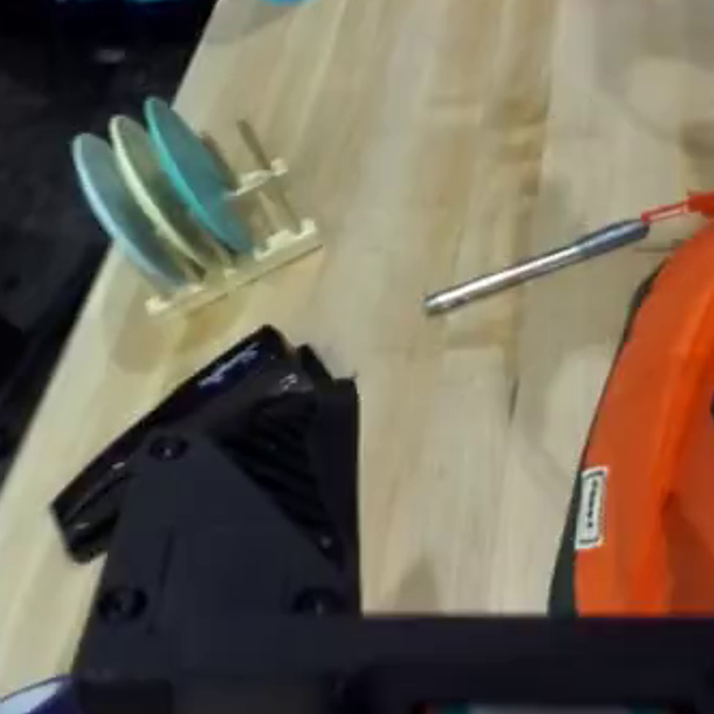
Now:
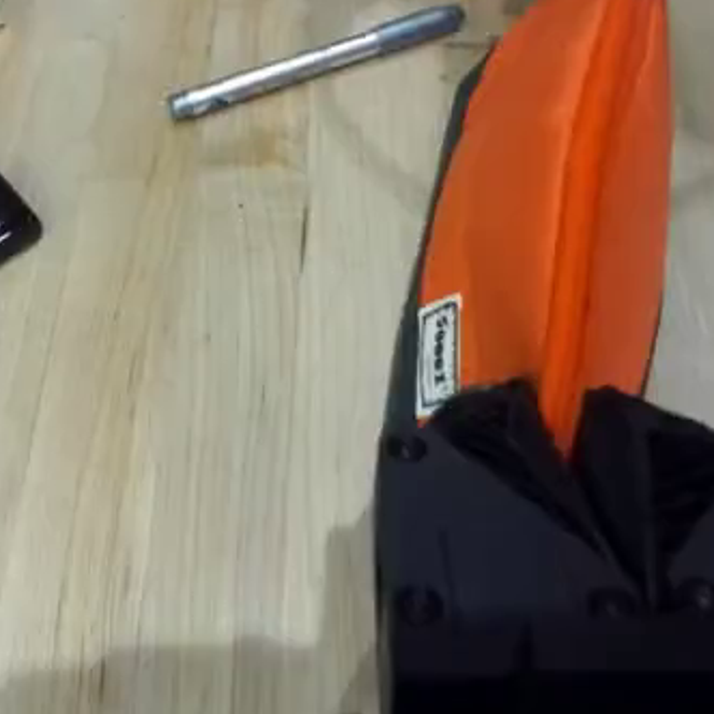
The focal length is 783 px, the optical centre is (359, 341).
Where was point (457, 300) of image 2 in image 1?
[604, 470]
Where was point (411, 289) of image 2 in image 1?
[582, 452]
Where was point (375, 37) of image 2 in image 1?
[577, 249]
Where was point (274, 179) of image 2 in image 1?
[495, 357]
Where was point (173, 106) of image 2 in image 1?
[427, 304]
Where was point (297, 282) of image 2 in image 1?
[506, 436]
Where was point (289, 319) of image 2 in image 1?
[498, 463]
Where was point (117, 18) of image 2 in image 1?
[394, 236]
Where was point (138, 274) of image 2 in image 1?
[399, 424]
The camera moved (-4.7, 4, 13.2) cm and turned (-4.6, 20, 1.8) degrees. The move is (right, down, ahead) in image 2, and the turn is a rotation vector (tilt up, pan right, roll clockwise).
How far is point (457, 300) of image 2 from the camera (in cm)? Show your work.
In image 1: (604, 470)
Lens distortion: small
Corrected for the turn = (604, 470) rotated by (4.6, -20, -1.8) degrees = (325, 398)
Shift in x = 325 - 457 = -132 px
Pixels from centre = 325 - 359 = -34 px
Depth = (focal length * move right - pixels from centre * move ahead) / shift = (783 * (-4.7) - (-34) * 13.2) / (-132) = (-3680.1 - (-448.8)) / (-132) = -3231.3 / (-132) = 24.5 cm
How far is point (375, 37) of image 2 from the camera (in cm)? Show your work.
In image 1: (577, 249)
Lens distortion: small
Corrected for the turn = (577, 249) rotated by (4.6, -20, -1.8) degrees = (295, 186)
Shift in y = 186 - 37 = 149 px
Pixels from centre = 186 - 341 = -155 px
Depth = (focal length * move down - pixels from centre * move ahead) / shift = (783 * 4 - (-155) * 13.2) / 149 = (3132 - (-2046)) / 149 = 5178 / 149 = 34.8 cm
